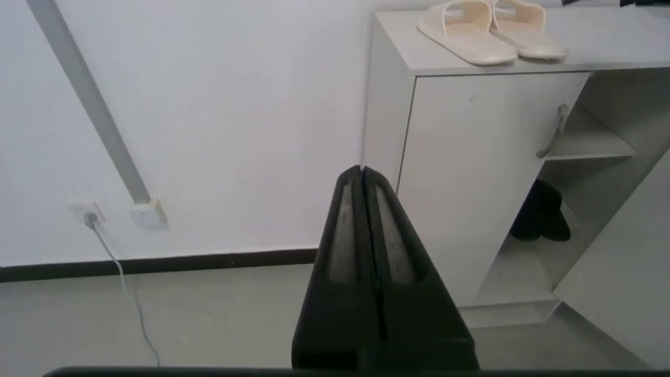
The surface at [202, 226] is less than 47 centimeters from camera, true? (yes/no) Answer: no
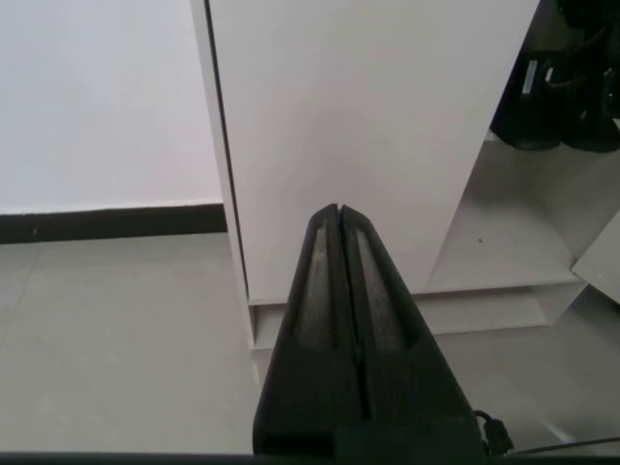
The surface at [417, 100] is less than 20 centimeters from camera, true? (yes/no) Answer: no
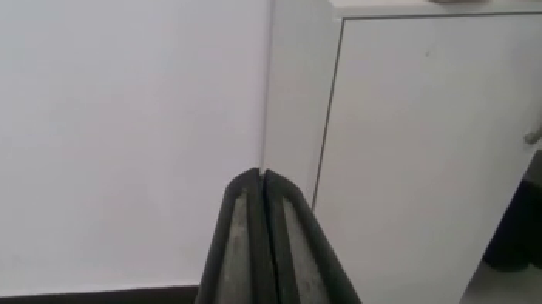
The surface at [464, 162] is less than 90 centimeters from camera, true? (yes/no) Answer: yes
